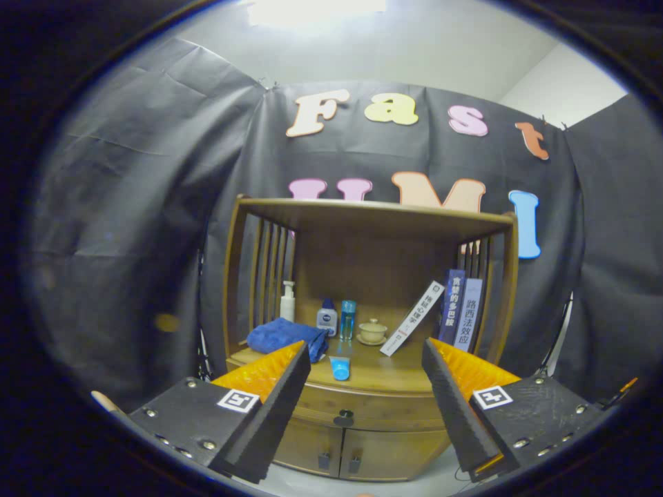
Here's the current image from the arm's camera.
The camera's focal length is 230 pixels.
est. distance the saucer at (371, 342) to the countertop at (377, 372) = 16 cm.
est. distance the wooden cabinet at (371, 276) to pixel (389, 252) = 10 cm.
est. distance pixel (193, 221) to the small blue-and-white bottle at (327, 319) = 63 cm.
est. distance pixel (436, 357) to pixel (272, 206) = 43 cm.
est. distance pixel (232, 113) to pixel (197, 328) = 107 cm.
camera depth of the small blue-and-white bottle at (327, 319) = 63 cm.
